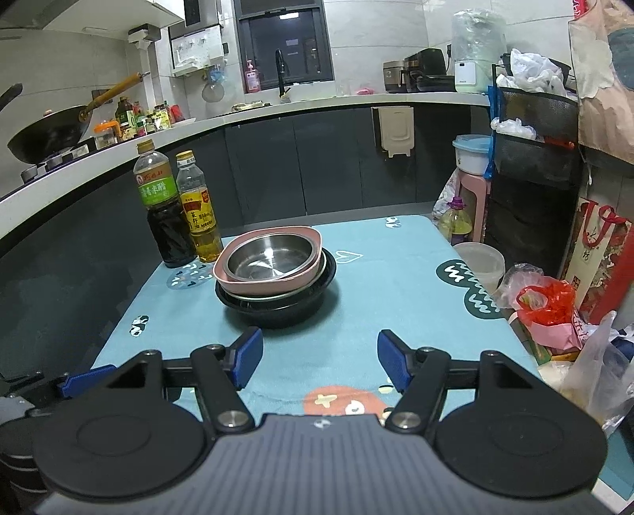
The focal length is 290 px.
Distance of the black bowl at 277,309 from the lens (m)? 0.334
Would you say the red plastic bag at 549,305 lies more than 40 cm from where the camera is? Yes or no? yes
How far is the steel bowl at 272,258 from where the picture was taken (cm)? 40.6
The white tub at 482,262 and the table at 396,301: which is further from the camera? white tub
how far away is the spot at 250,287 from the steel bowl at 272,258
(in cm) 9.2
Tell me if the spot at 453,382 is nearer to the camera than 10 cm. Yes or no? yes
